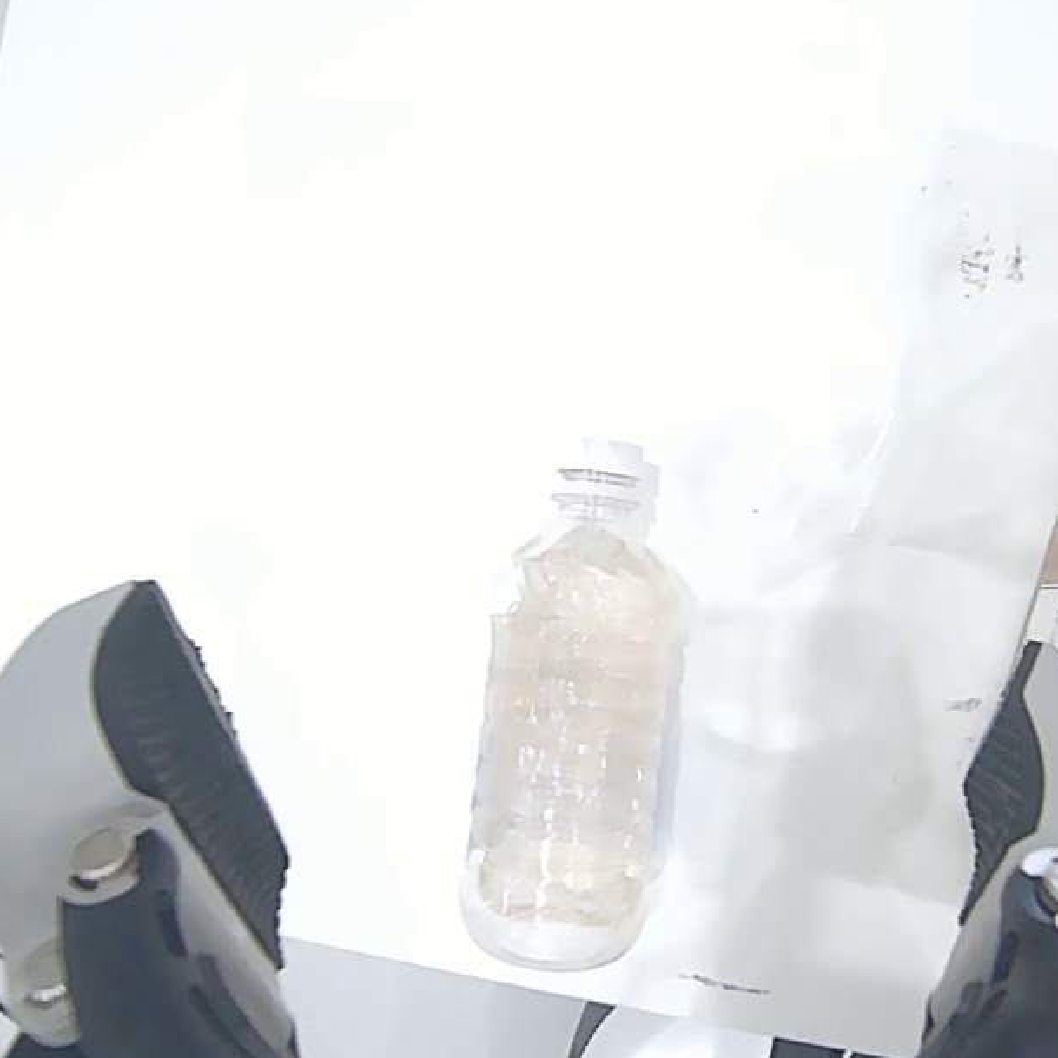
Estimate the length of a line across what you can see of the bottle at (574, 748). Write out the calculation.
Actual size ≈ 19.0 cm
Opposite edges: (548, 969), (611, 442)
Size in the image = √((611 − 548)² + (969 − 442)²) = 531 px
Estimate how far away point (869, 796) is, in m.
0.33
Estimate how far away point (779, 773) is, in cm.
32.9
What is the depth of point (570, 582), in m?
0.25
